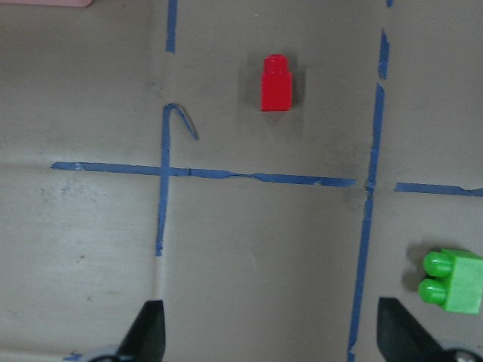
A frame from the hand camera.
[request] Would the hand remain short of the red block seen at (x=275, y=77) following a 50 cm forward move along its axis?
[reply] no
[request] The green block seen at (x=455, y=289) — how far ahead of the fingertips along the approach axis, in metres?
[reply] Measured along the approach axis, the fingertips are short of the green block seen at (x=455, y=289) by 0.211 m.
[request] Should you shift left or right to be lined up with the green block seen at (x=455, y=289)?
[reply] To center on the green block seen at (x=455, y=289), the arm must translate right.
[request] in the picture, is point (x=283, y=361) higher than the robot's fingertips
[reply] No.
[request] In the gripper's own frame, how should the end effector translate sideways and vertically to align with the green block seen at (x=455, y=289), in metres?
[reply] The in-plane displacement from the gripper axis to the green block seen at (x=455, y=289) amounts to 0.217 m to the right and 0.084 m down.
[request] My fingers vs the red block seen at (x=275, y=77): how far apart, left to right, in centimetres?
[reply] The lateral move that lines the hand up with the red block seen at (x=275, y=77) is 2.1 cm to the right.
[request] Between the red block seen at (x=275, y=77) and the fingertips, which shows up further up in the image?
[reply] In the image, the red block seen at (x=275, y=77) appears further up.
